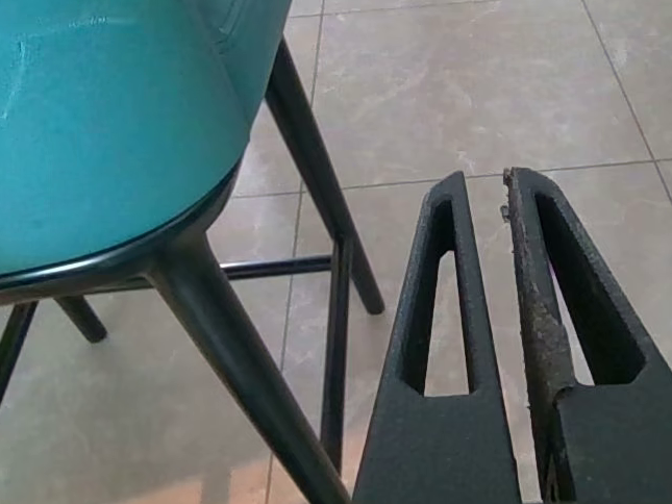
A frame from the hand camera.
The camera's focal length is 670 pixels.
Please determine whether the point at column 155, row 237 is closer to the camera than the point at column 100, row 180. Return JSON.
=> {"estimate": false}
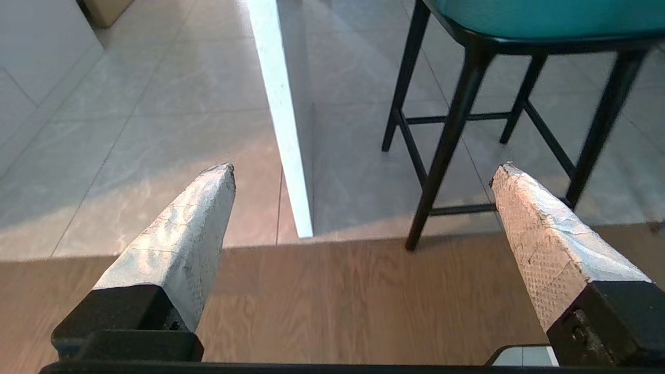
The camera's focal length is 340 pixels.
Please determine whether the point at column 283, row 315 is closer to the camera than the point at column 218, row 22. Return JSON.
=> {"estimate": true}
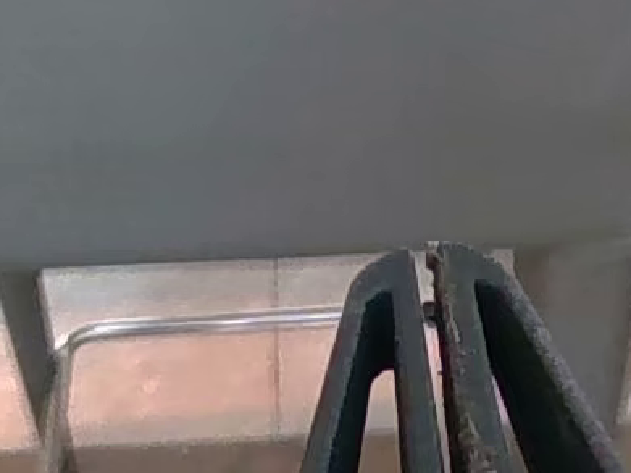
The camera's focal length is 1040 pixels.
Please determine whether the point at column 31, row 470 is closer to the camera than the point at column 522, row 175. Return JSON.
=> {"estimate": false}
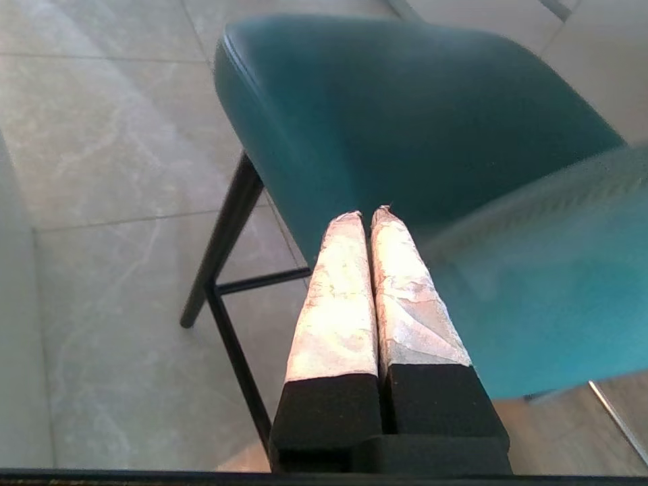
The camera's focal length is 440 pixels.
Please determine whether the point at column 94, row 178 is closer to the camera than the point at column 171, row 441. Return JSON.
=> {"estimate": false}
